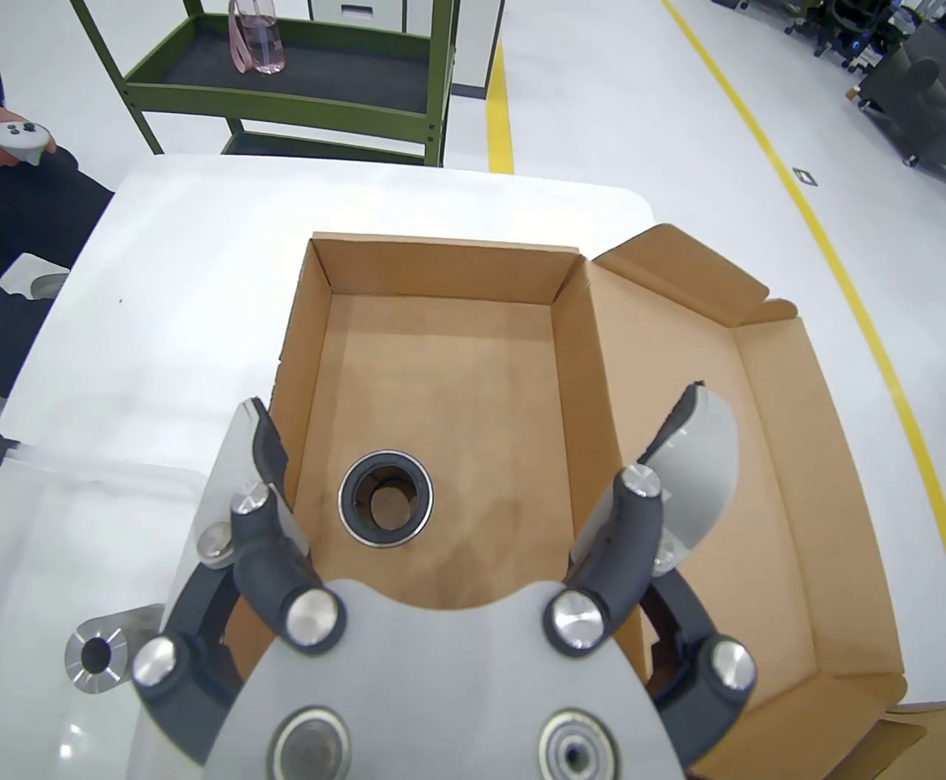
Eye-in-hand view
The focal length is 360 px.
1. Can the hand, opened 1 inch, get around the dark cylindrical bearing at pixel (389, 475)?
no
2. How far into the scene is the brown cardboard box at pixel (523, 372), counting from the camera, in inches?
about 11.7 inches
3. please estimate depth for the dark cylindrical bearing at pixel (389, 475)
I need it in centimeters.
about 21.5 centimeters
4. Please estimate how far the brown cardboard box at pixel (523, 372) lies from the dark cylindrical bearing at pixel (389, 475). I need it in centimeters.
about 14.0 centimeters
